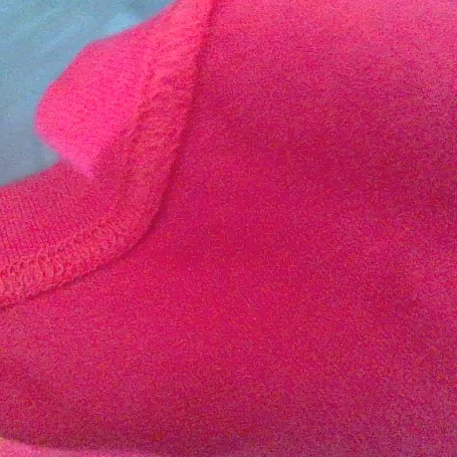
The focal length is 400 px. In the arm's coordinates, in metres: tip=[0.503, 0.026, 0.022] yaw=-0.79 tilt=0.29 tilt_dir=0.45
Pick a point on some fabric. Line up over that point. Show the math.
Fabric: at (263, 261)
Going straight down, the gripper lands at: (199, 368)
Error right in the picture ≈ 0.018 m
Error up in the picture ≈ 0.023 m
Picture right, in the arm's axes = (cos(yaw), sin(yaw)) = (cos(-0.79), sin(-0.79)) = (0.704, -0.710)
Picture up, in the arm's axes = (-sin(yaw), cos(yaw)) = (0.710, 0.704)
Move = error right × picture right + error up × picture up = 0.018 × (0.704, -0.710) + 0.023 × (0.710, 0.704) = (0.029, 0.003) m
Target = tip + move = (0.503, 0.026) + (0.029, 0.003) = (0.532, 0.029) m
Distance to move = √(0.029² + 0.003²) = 0.029 m
Lined up before moving (within 0.02 m)? 0.029 ≥ 0.02, so no
